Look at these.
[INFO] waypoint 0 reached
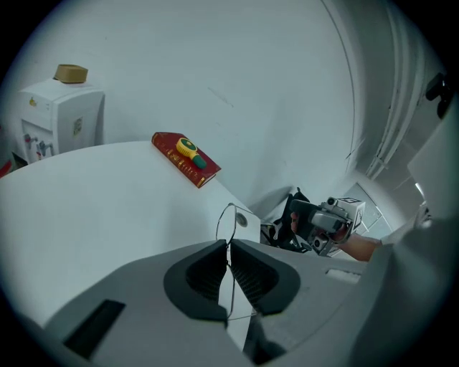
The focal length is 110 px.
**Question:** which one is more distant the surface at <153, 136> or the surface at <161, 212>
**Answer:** Farther: the surface at <153, 136>

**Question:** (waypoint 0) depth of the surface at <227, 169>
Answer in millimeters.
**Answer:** 793 mm.

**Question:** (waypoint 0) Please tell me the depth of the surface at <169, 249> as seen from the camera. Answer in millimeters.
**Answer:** Close to 188 mm.

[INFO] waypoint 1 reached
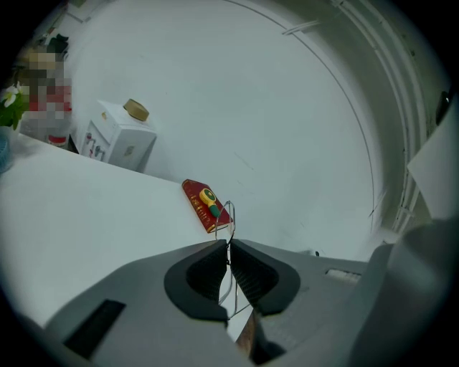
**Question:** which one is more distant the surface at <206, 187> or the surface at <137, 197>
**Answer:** It would be the surface at <206, 187>.

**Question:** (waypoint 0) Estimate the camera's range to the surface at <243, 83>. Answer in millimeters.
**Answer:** 426 mm from the camera.

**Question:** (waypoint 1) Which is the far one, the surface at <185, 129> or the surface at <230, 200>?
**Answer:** The surface at <230, 200>.

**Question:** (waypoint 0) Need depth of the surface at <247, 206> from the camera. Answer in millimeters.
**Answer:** Depth: 1293 mm.

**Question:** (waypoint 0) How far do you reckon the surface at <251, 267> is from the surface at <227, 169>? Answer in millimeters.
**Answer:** It comes to 745 mm.

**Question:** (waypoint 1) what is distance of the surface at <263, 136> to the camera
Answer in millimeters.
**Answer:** 621 mm from the camera.

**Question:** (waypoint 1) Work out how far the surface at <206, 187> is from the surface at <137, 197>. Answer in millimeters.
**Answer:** They're about 375 mm apart.

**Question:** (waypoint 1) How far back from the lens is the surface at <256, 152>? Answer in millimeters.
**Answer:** The camera is 648 mm from the surface at <256, 152>.

